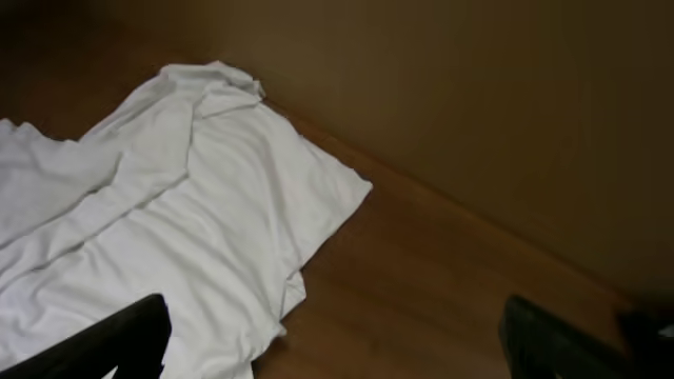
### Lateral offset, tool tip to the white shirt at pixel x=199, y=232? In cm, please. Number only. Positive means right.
-15.1

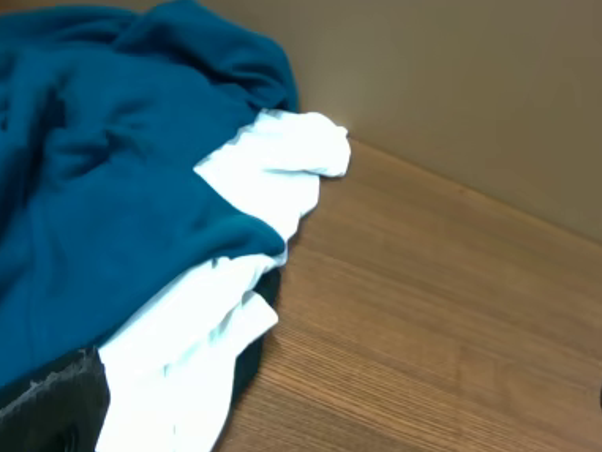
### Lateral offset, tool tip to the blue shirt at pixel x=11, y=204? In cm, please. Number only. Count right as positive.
-19.2

